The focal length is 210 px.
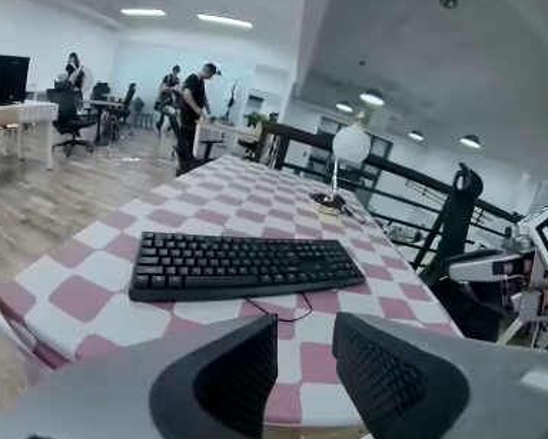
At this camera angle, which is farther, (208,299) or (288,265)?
(288,265)

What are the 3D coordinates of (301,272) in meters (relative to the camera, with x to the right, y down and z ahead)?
(0.051, 0.104, 0.417)

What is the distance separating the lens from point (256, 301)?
0.37 m

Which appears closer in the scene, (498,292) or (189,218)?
(498,292)

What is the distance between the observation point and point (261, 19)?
13.544 feet

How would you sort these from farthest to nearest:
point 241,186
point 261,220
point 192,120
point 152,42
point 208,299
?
point 152,42
point 192,120
point 241,186
point 261,220
point 208,299

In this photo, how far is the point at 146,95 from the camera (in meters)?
5.39

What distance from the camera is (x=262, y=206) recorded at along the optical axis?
0.72m

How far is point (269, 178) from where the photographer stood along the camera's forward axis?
1055 mm

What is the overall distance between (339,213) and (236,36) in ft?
21.25

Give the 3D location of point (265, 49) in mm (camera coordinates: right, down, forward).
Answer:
(-390, -4609, 4970)

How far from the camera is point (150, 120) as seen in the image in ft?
18.53

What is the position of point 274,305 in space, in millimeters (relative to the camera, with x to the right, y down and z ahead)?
(-2, 149, 367)

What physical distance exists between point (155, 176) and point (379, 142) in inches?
277.09

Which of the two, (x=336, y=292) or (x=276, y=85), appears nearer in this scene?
(x=336, y=292)

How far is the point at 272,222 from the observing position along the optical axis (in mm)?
627

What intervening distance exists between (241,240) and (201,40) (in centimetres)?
695.0

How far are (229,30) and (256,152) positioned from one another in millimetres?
5807

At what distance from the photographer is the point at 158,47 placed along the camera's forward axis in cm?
492.0

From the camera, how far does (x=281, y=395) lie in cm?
23.2

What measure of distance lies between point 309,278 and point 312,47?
325.5 centimetres

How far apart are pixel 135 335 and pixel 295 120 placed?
774.4 cm

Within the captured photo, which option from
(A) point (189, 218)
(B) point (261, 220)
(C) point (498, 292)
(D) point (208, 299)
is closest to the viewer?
(C) point (498, 292)
